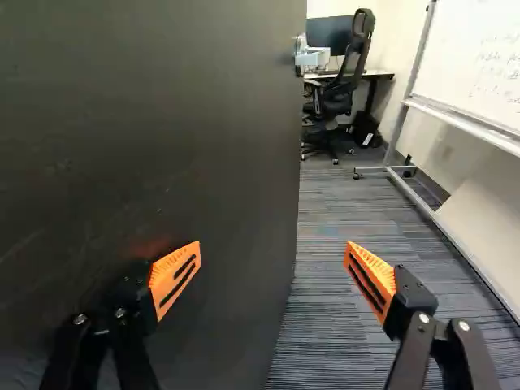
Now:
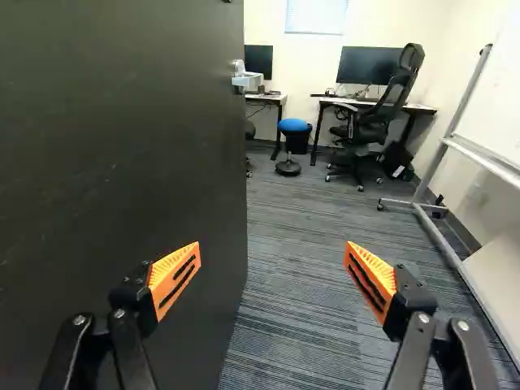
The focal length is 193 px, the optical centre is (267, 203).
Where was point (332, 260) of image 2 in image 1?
[320, 234]
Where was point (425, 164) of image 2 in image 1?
[390, 128]
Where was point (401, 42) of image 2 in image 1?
[352, 10]
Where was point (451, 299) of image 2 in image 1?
[430, 247]
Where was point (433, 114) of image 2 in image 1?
[391, 78]
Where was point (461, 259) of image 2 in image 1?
[434, 210]
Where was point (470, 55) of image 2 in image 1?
[417, 14]
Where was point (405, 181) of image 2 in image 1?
[375, 147]
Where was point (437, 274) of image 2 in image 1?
[414, 227]
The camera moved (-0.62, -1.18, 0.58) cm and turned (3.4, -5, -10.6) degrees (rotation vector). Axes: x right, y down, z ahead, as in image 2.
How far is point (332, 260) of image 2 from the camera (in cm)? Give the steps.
Match in image 1: (320, 234)
Lens distortion: small
Corrected for the turn = (320, 234) rotated by (-3.4, 5, 10.6) degrees = (331, 258)
Shift in y = 258 - 260 = -2 px, too small to triangulate
Estimated depth ≈ 127.3 cm
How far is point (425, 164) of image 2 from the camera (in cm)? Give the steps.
Match in image 1: (390, 128)
Lens distortion: small
Corrected for the turn = (390, 128) rotated by (-3.4, 5, 10.6) degrees = (424, 163)
Shift in x = 424 - 425 = -1 px, too small to triangulate
Estimated depth ≈ 207.6 cm
